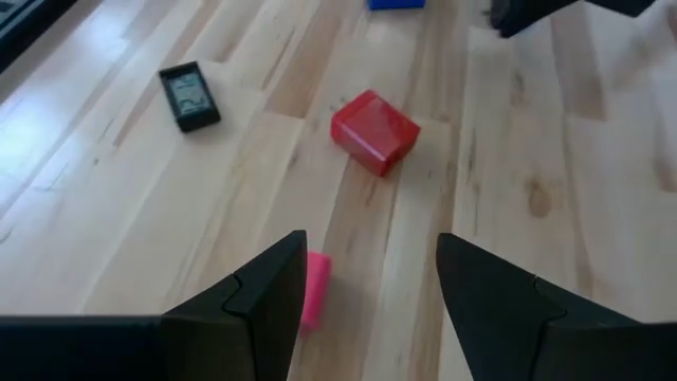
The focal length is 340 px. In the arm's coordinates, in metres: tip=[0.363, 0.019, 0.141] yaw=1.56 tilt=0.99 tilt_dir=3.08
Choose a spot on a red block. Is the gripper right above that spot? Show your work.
Red block: at (372, 129)
Going straight down, the gripper lands at: (343, 345)
Offset right in the picture ≈ 0.020 m
Offset up in the picture ≈ 0.144 m
Picture right, in the arm's axes = (cos(yaw), sin(yaw)) = (cos(1.56), sin(1.56)) = (0.011, 1.000)
Picture up, in the arm's axes = (-sin(yaw), cos(yaw)) = (-1.000, 0.011)
Move = offset right × picture right + offset up × picture up = 0.020 × (0.011, 1.000) + 0.144 × (-1.000, 0.011) = (-0.144, 0.022) m
Target = tip + move = (0.363, 0.019) + (-0.144, 0.022) = (0.219, 0.041) m
Length of the move = √((-0.144)² + 0.022²) = 0.146 m
Lined up (within 0.02 m)? 0.146 ≥ 0.02, so no
